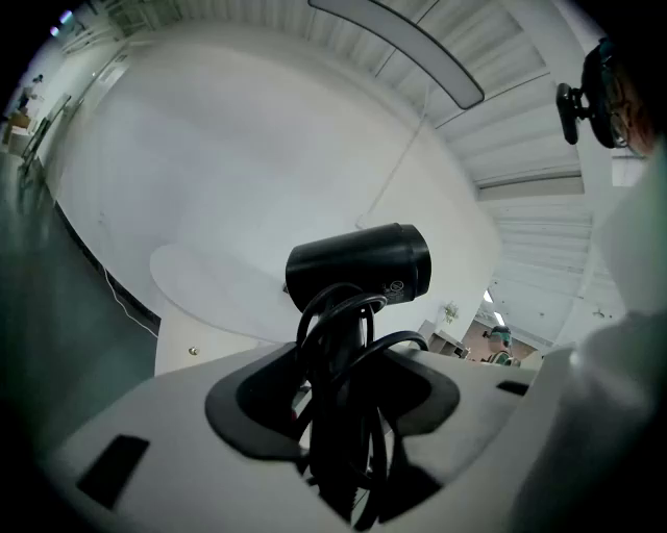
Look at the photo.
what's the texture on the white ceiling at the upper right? ridged, with parallel lines
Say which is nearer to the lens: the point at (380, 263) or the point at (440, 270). point at (380, 263)
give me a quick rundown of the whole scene Wide fisheye view of a bright indoor space with white walls and a white ceiling. A black cylindrical item with a looped black cord sits front and center, above the white gripper parts at the bottom. There's a person with headgear at the top right edge, and another person further back on the right.
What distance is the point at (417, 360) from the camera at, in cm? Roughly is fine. 7
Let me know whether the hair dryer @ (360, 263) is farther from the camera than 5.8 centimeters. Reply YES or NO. YES
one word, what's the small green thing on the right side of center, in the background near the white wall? Plant
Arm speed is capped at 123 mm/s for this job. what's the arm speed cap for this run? The arm speed is capped at 123 mm/s.
